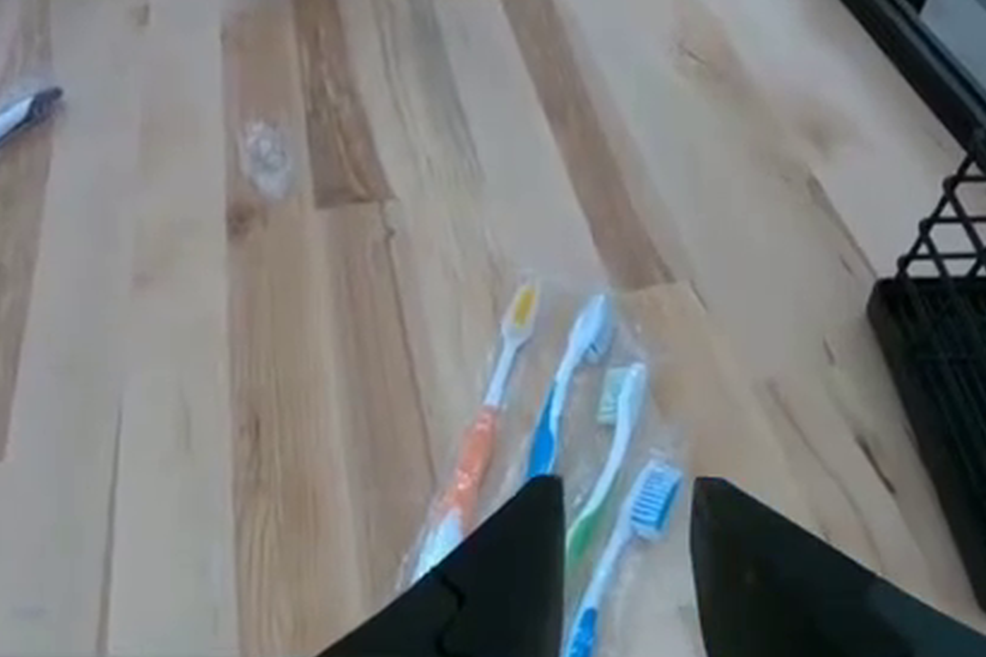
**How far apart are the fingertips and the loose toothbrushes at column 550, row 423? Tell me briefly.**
About 21.2 cm straight-line.

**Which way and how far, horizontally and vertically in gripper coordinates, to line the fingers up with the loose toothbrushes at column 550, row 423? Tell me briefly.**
Shift 1.3 cm left and 7.6 cm down.

